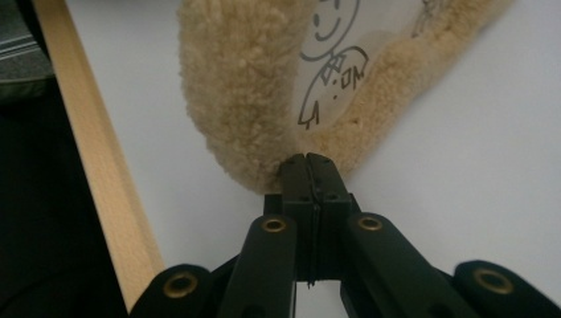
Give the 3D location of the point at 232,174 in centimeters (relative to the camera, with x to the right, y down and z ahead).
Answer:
(-1.9, 0.6, 11.4)

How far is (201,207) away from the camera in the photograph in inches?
5.75

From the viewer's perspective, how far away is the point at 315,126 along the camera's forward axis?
0.546 feet

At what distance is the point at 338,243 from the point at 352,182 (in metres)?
0.087

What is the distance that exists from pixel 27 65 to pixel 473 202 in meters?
1.275

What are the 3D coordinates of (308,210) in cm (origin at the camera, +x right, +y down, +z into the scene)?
(0.8, 1.4, 8.0)

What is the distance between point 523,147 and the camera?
0.174 meters

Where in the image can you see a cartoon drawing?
(338,65)

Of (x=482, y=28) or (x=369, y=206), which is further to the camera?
(x=482, y=28)

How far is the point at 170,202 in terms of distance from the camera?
5.75 inches

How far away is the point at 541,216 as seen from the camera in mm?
157

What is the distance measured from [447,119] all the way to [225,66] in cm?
15.7

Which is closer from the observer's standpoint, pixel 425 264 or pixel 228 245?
pixel 425 264

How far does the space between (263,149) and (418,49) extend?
0.435 feet

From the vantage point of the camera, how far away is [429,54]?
0.179m

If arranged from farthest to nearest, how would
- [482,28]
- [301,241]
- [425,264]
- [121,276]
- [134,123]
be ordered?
1. [482,28]
2. [134,123]
3. [121,276]
4. [301,241]
5. [425,264]

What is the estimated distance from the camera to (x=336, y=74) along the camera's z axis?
6.36 inches

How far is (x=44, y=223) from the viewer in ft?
0.578
